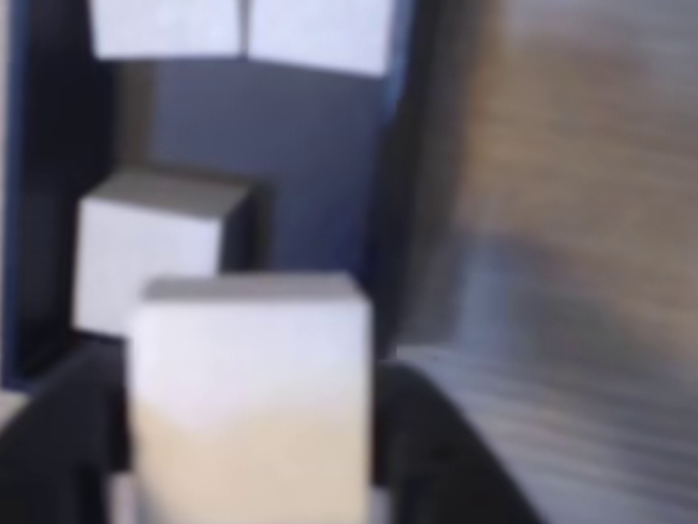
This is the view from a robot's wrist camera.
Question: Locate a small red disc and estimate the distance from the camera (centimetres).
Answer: No small red disc in view, so I can't say.

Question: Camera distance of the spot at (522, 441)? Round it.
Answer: 19 cm

